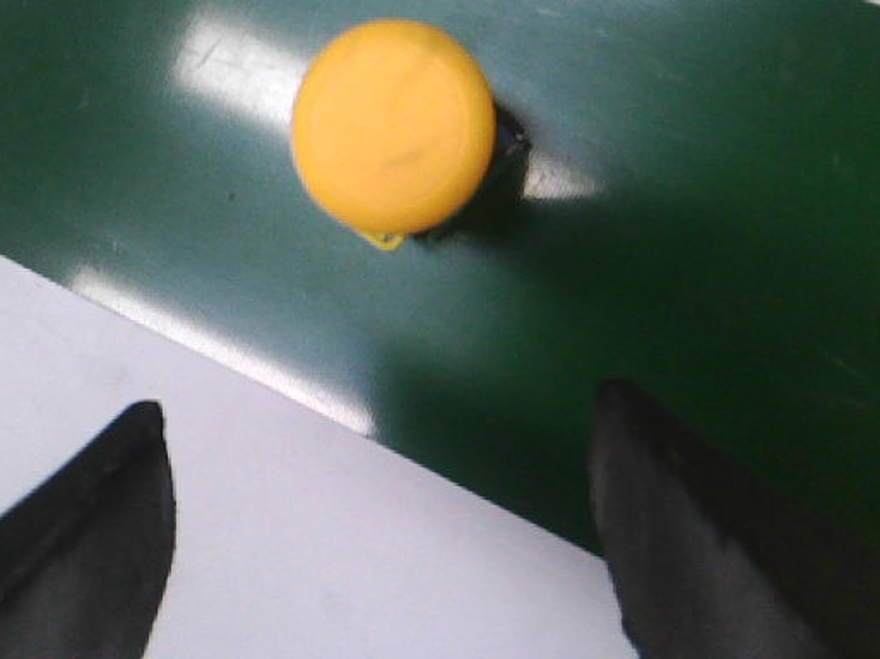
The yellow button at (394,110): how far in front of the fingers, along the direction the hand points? About 4.1 centimetres.
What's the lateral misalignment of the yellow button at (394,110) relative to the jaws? Right by 0.2 centimetres.
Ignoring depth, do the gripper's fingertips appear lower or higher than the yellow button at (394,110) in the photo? Lower.
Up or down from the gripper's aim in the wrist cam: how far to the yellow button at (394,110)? Up by 4.0 centimetres.
